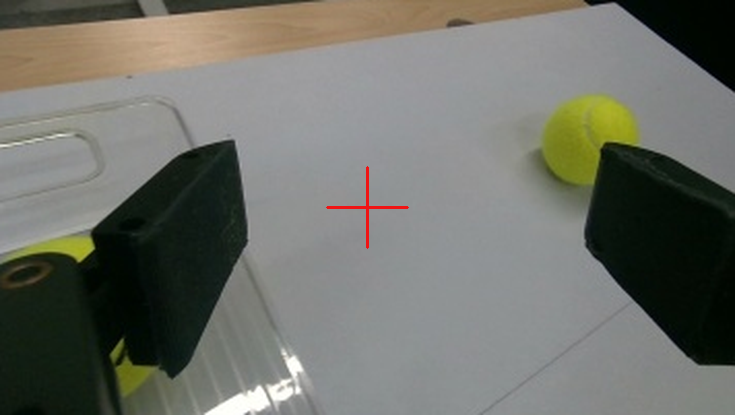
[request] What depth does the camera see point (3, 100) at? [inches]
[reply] approximately 11.3 in
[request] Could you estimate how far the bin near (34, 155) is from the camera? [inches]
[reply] approximately 10.4 in
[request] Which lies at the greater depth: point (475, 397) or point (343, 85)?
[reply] point (343, 85)
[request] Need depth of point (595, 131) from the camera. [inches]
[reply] approximately 11.8 in
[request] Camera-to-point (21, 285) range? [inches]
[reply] approximately 2.6 in
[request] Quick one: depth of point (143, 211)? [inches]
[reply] approximately 2.9 in
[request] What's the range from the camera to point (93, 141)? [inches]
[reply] approximately 11.0 in
